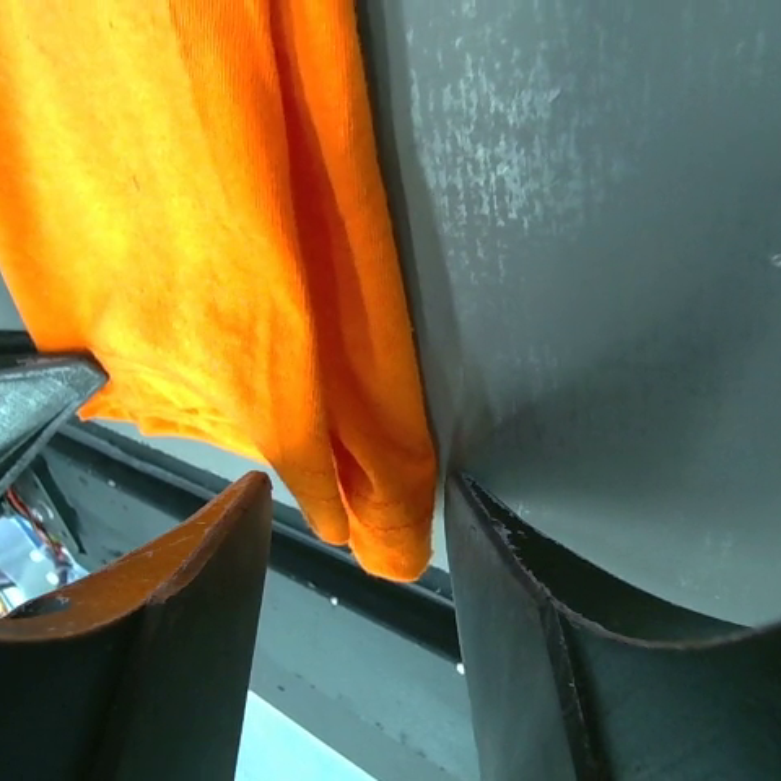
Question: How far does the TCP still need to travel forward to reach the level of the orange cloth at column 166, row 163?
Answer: 4 centimetres.

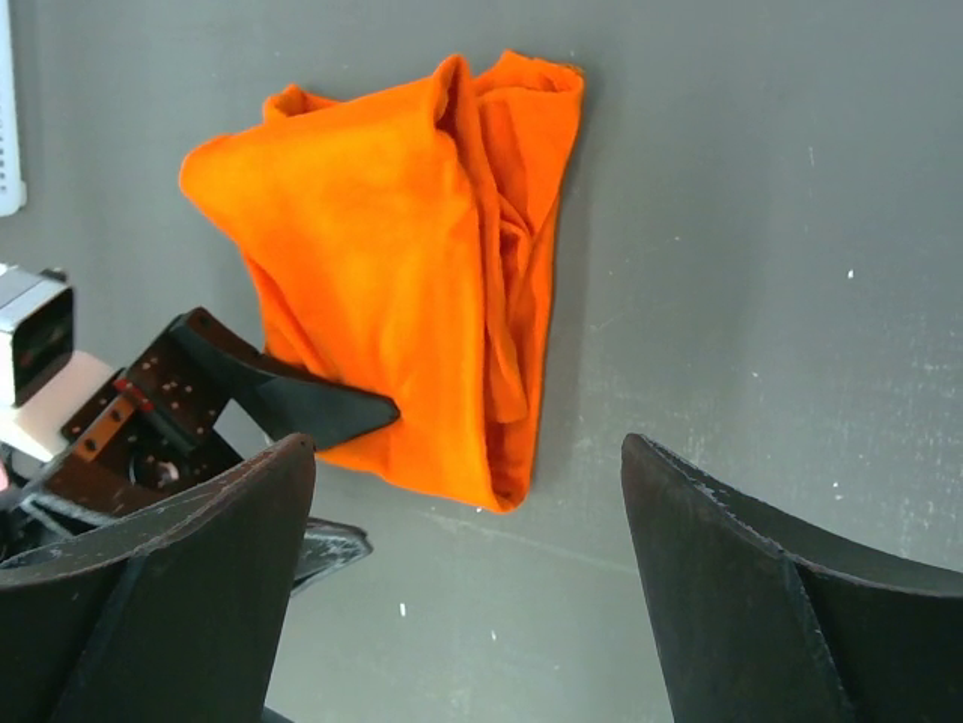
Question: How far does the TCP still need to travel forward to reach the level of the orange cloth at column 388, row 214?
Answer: 13 centimetres.

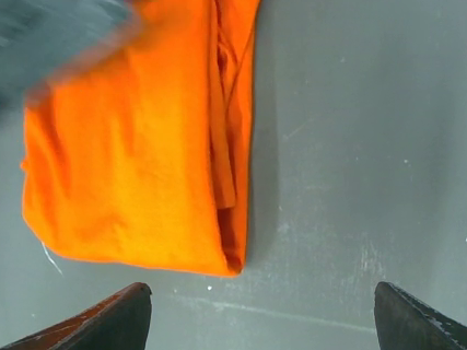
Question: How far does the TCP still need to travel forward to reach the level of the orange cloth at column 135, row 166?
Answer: 12 centimetres.

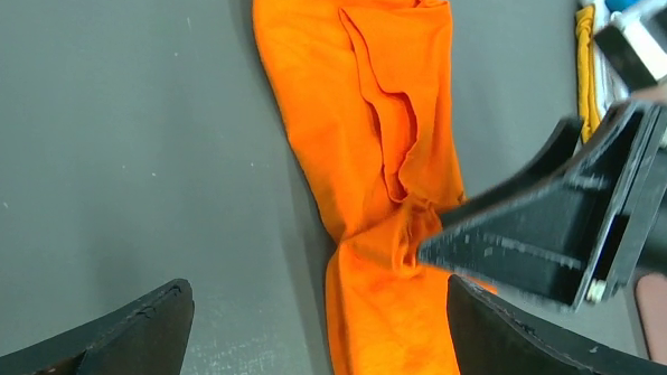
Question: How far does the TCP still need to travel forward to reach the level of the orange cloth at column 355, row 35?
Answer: 21 centimetres.

